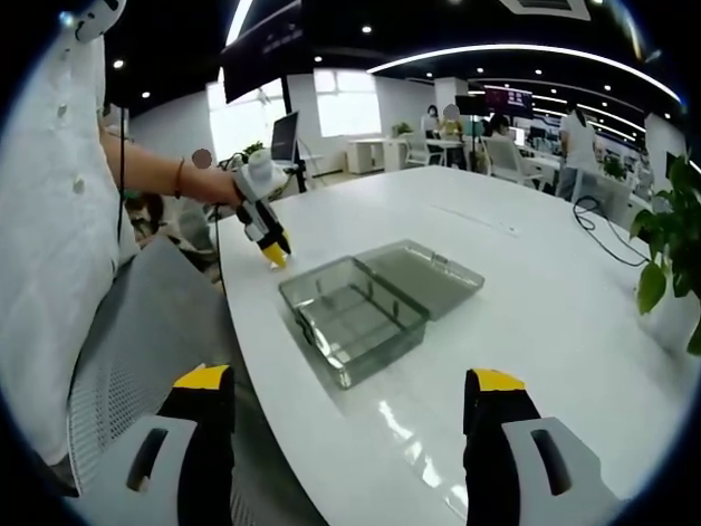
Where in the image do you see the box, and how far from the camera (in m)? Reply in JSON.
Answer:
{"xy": [356, 311], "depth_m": 0.314}

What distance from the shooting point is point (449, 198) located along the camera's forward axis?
700 mm

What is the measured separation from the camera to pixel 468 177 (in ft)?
3.220

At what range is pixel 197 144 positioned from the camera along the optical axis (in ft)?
11.633

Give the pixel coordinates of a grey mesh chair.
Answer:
(160, 318)

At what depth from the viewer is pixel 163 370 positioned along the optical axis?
0.155 meters

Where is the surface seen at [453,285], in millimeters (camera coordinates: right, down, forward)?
(141, 30, 301)

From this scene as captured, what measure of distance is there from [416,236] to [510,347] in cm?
31.5

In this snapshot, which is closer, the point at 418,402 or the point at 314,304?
the point at 418,402

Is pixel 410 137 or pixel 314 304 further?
pixel 410 137

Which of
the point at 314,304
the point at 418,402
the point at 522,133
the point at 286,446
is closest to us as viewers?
the point at 286,446

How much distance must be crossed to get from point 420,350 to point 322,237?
1.163ft

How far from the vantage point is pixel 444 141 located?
333.2cm

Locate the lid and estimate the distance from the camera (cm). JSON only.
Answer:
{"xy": [426, 279], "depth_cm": 32.0}

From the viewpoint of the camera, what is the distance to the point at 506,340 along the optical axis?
232 mm

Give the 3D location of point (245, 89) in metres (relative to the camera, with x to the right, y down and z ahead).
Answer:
(-0.501, -0.827, 0.818)

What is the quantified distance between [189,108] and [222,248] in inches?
195.83

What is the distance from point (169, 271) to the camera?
26.5 cm

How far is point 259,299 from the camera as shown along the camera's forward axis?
356 millimetres

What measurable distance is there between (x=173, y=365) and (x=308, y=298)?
210 mm
